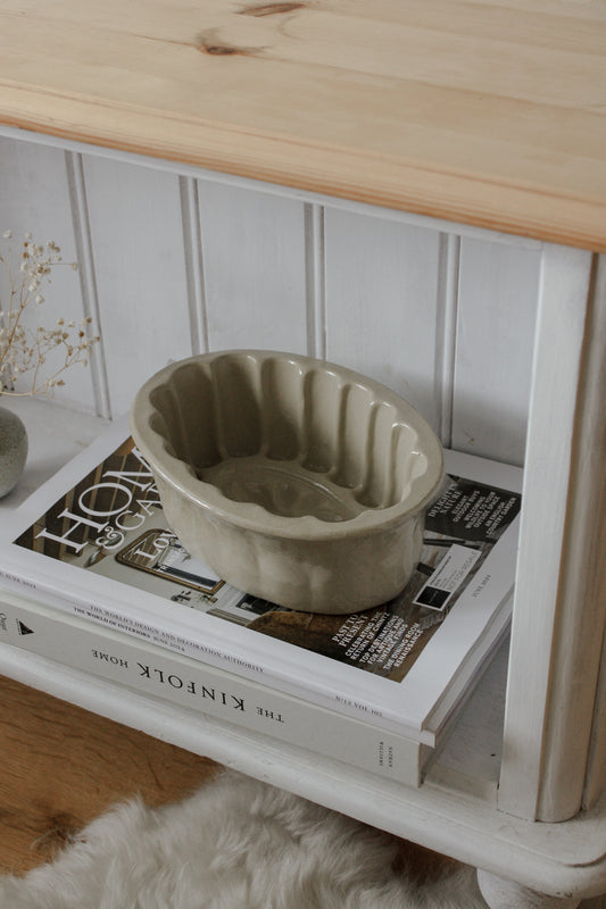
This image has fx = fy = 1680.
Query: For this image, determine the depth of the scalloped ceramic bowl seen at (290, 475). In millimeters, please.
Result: Roughly 1119 mm
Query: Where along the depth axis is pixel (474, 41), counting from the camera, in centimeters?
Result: Roughly 87.1 cm
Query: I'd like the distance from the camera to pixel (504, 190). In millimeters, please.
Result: Roughly 752 mm
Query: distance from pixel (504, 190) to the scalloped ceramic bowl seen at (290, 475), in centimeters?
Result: Roughly 40.2 cm
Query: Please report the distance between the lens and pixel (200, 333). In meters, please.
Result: Roughly 1.196 m
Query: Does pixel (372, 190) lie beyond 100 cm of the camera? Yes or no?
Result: No
